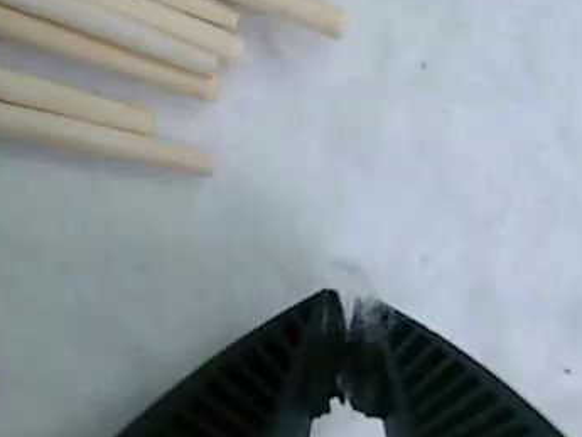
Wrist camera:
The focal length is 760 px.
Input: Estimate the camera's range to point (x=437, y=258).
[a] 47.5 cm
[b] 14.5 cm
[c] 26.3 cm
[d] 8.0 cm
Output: [b]
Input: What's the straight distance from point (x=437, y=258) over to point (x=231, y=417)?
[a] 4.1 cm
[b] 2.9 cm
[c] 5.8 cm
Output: [c]
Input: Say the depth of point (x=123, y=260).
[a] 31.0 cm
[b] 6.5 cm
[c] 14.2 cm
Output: [c]
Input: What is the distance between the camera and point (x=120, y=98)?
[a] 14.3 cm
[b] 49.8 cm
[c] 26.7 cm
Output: [a]
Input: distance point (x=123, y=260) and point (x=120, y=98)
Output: 2.9 cm
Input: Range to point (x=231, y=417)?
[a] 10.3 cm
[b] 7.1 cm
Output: [a]
